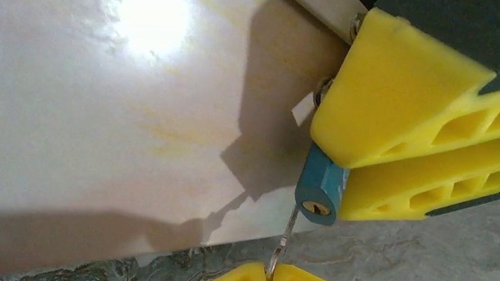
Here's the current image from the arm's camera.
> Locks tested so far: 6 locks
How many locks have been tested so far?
So far, 6 locks have been tested.
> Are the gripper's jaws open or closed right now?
Partly open, around a padlock
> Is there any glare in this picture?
Yes, a bright white reflection shines on the pale surface near the top left.
> The teal-blue padlock at (321,192) less wide than 24 mm? Write 1 for yes and 0 for no.
1
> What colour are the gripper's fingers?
Bright yellow
